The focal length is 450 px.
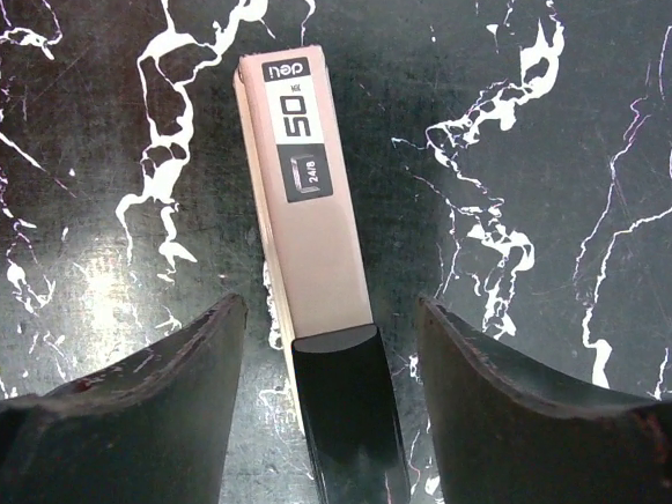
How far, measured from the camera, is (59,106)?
0.497 ft

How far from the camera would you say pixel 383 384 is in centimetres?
12.8

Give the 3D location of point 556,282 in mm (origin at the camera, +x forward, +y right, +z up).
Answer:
(188, 92, -13)

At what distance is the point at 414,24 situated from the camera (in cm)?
15.9

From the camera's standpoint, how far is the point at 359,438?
128 millimetres

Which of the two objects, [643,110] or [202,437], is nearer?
[202,437]

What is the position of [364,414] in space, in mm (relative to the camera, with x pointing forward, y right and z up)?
(128, 8, -46)

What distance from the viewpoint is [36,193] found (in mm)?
157

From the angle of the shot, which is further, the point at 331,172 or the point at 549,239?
the point at 549,239

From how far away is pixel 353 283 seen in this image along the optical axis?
12.7 centimetres

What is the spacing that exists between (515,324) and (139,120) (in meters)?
0.166

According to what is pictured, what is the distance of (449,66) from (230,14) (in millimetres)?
79

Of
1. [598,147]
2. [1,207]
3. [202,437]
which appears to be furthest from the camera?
[598,147]

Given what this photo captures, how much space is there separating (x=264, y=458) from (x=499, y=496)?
0.137 m

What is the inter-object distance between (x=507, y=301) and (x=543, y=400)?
130 mm

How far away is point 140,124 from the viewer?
156 millimetres

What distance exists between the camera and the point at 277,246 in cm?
12.5

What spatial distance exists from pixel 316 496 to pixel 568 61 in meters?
0.205

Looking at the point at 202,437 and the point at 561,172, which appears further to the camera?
the point at 561,172

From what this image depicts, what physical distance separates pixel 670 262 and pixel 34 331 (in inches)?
10.17

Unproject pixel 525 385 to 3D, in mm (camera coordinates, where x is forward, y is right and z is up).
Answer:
(75, 32, -22)

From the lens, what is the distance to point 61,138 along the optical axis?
154 mm

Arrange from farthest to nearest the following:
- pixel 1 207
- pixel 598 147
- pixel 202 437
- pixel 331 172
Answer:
pixel 598 147 > pixel 1 207 > pixel 331 172 > pixel 202 437
